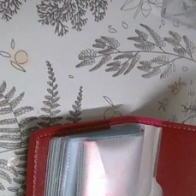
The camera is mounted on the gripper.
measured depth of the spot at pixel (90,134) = 196mm
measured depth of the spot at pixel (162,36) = 232mm
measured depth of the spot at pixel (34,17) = 173mm
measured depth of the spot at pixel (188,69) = 258mm
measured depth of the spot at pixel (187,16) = 243mm
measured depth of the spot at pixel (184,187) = 230mm
